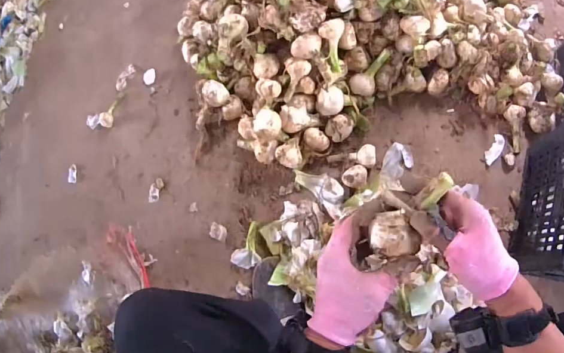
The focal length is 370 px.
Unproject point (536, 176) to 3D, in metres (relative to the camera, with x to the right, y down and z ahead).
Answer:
(0.522, 0.020, 0.633)

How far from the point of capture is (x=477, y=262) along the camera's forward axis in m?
0.295

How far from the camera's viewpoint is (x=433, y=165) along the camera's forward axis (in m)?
0.723

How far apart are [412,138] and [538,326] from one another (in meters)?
0.523

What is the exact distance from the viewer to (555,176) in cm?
56.3

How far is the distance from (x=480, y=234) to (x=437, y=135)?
484mm

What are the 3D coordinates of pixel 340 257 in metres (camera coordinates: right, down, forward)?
(0.054, 0.078, 0.344)

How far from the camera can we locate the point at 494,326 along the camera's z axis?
30.2 centimetres

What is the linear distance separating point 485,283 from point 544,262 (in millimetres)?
355

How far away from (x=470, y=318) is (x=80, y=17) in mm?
1231

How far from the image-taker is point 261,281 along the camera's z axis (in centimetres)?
68.4

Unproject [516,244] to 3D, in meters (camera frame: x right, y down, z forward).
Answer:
(0.470, 0.162, 0.640)

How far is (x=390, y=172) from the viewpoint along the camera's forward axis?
721 mm

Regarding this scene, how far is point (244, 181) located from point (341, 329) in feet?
1.588

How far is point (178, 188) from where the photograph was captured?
793mm

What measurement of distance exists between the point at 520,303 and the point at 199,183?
2.149 ft

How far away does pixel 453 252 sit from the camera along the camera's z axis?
0.303 metres

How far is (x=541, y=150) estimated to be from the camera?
0.632 m
